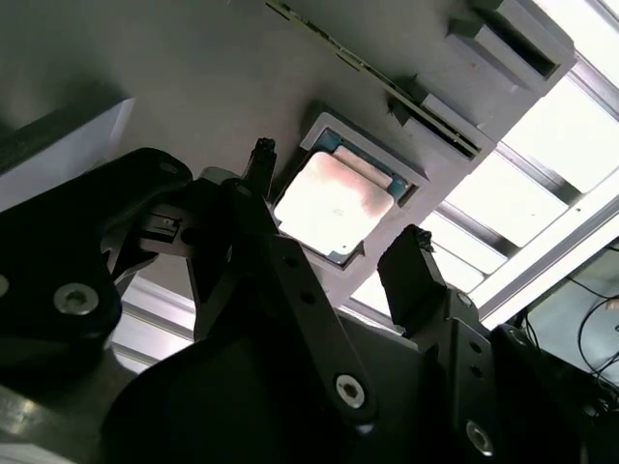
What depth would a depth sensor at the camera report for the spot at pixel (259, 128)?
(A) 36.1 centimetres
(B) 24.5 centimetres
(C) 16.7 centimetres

C

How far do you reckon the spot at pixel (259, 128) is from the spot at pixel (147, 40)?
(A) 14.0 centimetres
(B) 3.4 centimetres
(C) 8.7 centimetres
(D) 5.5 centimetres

D

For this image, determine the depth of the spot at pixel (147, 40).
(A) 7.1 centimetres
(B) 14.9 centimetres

B

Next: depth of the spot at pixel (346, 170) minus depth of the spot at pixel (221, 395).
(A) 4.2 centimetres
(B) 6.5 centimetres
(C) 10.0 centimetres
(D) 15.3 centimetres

C

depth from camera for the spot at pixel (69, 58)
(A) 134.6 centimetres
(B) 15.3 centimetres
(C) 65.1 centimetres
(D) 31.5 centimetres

B

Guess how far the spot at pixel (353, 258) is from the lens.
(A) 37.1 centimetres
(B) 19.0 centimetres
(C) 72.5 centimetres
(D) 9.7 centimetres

B

